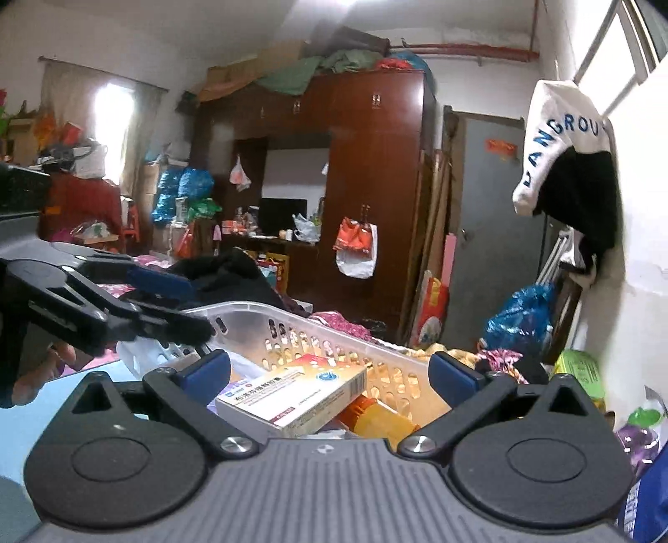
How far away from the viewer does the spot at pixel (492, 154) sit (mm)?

~2177 millimeters

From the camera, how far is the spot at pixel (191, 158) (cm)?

~323.6 centimeters

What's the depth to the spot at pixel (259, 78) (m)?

~2.673 meters

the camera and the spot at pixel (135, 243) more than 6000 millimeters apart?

Nope

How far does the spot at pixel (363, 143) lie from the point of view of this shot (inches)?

~92.0 inches

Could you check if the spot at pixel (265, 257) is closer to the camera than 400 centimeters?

Yep

